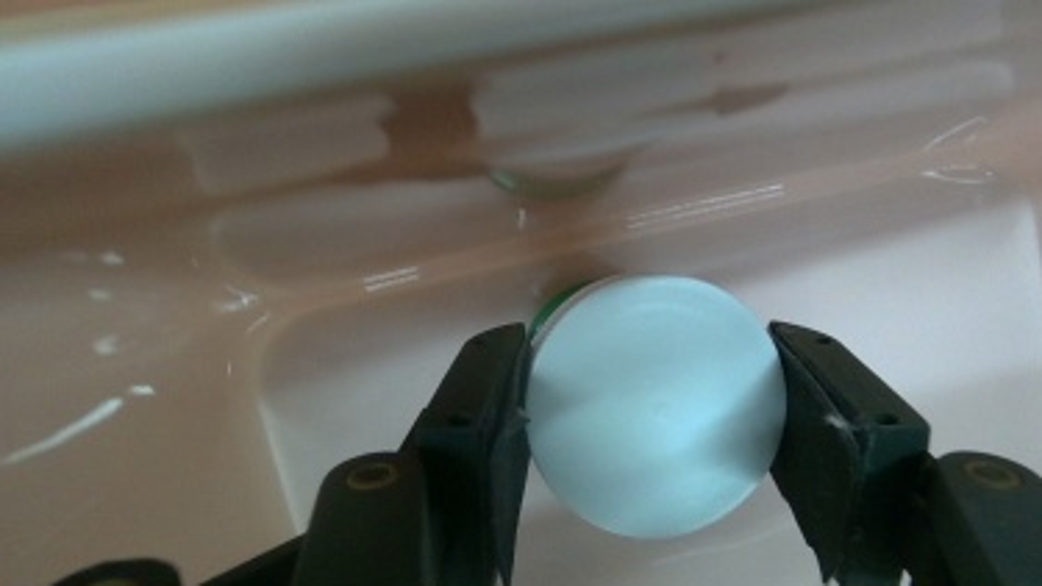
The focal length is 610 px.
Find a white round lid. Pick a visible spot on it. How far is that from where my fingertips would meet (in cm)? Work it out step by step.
Where the fingertips would meet: pixel (640, 373), depth: about 11.4 cm
White round lid: pixel (654, 404), depth: about 9.0 cm
Forward = object depth - fingertip depth = 9.0 - 11.4 = -2.4 cm
Right of the fingertips: about 0.0 cm
Down from the fingertips: about 0.3 cm
Distance = sqrt(forward^2 + right^2 + down^2) = sqrt((-2.4)^2 + 0.0^2 + 0.3^2) = 2.4 cm
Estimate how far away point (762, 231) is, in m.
0.151
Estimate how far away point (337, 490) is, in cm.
6.6
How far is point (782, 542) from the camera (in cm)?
16.2
